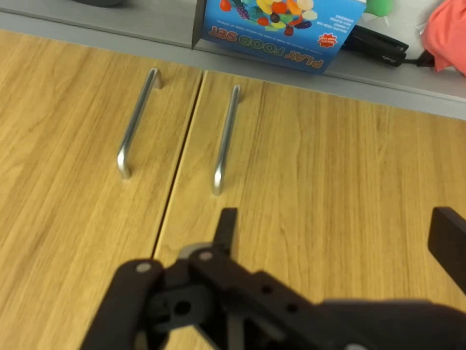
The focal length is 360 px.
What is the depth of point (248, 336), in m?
0.101
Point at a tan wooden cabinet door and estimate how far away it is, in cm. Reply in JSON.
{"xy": [348, 160], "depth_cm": 33.9}
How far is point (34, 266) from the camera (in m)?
0.257
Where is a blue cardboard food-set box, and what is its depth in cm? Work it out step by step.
Location: (280, 34)
Edge pixels: (193, 37), (347, 37)
Apparent span = 347 − 193 = 154 px
Physical span ≈ 30.6 cm
Distance = focal length × physical span ÷ apparent span = 360 × 30.6 ÷ 154 = 71.5 cm
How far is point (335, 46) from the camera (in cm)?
71.8
